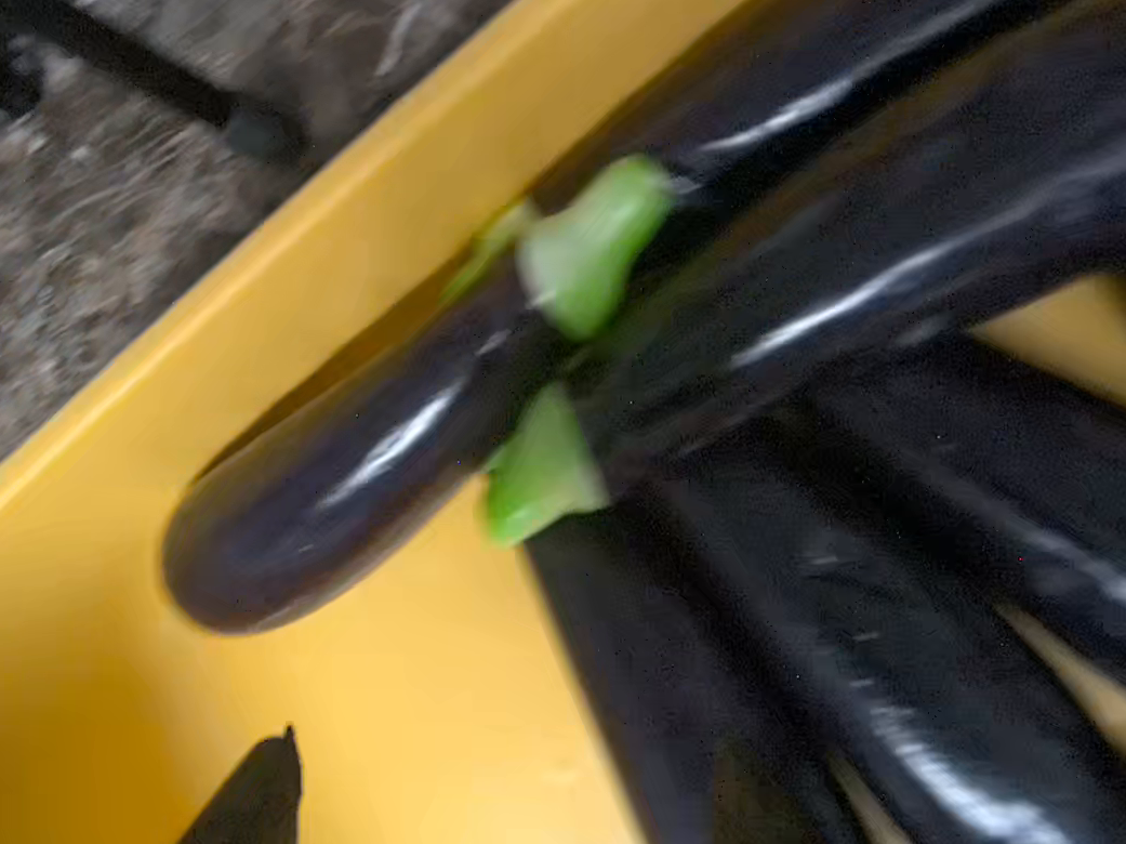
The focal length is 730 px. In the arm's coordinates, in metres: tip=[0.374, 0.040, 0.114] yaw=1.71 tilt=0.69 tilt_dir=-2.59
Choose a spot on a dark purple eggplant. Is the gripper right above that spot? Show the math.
Dark purple eggplant: pixel (1080, 513)
Going straight down, the gripper lands at: (592, 658)
Offset right in the image ≈ 0.087 m
Offset up in the image ≈ 0.030 m
Image right, in the arm's axes = (cos(yaw), sin(yaw)) = (cos(1.71), sin(1.71)) = (-0.139, 0.990)
Image up, in the arm's axes = (-sin(yaw), cos(yaw)) = (-0.990, -0.139)
Move = offset right · image right + offset up · image up = 0.087 · (-0.139, 0.990) + 0.030 · (-0.990, -0.139) = (-0.042, 0.082) m
New position = tip + move = (0.374, 0.040) + (-0.042, 0.082) = (0.332, 0.122) m
Distance to move = √((-0.042)² + 0.082²) = 0.092 m
Lined up (within 0.02 m)? 0.092 ≥ 0.02, so no
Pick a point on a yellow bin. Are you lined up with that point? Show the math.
Yellow bin: pixel (77, 711)
Going straight down, the gripper lands at: (592, 658)
Offset right in the image ≈ -0.140 m
Offset up in the image ≈ -0.024 m
Image right, in the arm's axes = (cos(yaw), sin(yaw)) = (cos(1.71), sin(1.71)) = (-0.139, 0.990)
Image up, in the arm's axes = (-sin(yaw), cos(yaw)) = (-0.990, -0.139)
Move = offset right · image right + offset up · image up = -0.140 · (-0.139, 0.990) + (-0.024) · (-0.990, -0.139) = (0.043, -0.135) m
New position = tip + move = (0.374, 0.040) + (0.043, -0.135) = (0.417, -0.095) m
Distance to move = √(0.043² + (-0.135)²) = 0.142 m
Lined up (within 0.02 m)? 0.142 ≥ 0.02, so no
